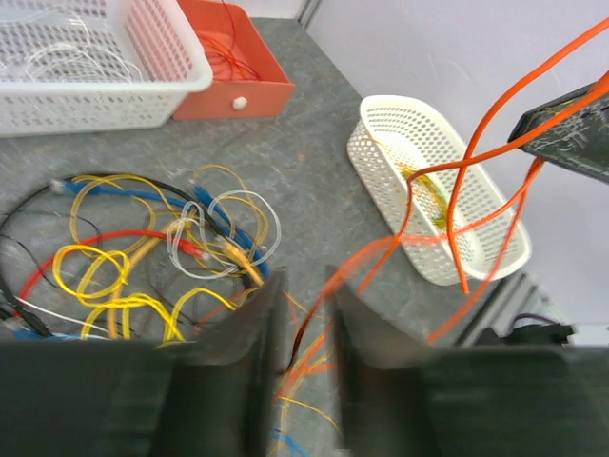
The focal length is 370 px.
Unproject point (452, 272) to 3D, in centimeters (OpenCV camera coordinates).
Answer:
(20.6, 6.2, 53.8)

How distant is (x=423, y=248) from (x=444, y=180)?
0.785 ft

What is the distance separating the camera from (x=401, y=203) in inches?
22.17

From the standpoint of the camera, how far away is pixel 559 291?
706 millimetres

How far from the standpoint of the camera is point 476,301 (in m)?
0.625

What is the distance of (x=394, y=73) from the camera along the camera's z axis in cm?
77.7

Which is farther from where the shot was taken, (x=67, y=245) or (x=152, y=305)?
(x=67, y=245)

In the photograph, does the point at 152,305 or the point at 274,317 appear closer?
the point at 274,317

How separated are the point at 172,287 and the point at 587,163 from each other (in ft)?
1.199

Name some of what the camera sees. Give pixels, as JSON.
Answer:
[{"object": "orange cable", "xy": [457, 188]}]

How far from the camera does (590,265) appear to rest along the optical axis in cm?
65.8

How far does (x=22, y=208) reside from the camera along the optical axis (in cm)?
36.1

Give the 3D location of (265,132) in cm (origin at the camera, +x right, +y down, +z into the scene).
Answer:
(-7.1, -15.3, 58.7)

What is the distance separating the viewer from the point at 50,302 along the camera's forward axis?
33.3cm

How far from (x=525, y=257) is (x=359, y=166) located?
30.8 centimetres

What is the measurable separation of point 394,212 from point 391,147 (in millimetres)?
206

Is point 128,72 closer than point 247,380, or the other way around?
point 247,380

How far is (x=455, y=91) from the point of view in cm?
70.9
